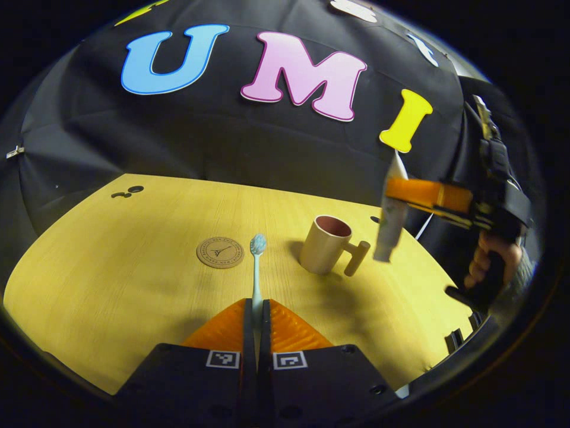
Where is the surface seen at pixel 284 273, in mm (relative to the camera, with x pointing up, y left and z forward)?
(-123, 0, 335)

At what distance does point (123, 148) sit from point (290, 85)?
586mm

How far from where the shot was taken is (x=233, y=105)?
1.468ft

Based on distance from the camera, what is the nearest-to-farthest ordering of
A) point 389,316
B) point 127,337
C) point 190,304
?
point 127,337 < point 190,304 < point 389,316

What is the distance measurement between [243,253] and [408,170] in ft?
2.515

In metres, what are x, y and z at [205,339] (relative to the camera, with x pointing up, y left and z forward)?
(-0.076, 0.039, 0.073)

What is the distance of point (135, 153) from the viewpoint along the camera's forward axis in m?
0.469

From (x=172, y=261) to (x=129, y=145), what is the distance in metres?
0.506

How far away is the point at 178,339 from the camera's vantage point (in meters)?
0.162

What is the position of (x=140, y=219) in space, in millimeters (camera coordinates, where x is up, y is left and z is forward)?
(-11, 335, 350)

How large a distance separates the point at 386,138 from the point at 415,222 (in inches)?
22.38

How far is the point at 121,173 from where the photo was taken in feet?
1.641

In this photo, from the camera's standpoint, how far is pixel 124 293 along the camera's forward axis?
0.184 metres

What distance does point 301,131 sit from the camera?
54.1 centimetres

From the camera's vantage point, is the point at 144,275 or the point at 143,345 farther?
the point at 144,275

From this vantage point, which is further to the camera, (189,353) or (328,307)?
(328,307)

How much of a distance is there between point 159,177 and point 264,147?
39.1 cm

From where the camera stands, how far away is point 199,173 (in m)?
0.587

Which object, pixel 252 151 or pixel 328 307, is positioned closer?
pixel 328 307

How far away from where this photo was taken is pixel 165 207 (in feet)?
1.378

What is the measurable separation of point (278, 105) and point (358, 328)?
62.8 centimetres

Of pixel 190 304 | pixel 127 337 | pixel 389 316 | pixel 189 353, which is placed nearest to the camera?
pixel 189 353

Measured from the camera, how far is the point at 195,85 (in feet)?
1.212
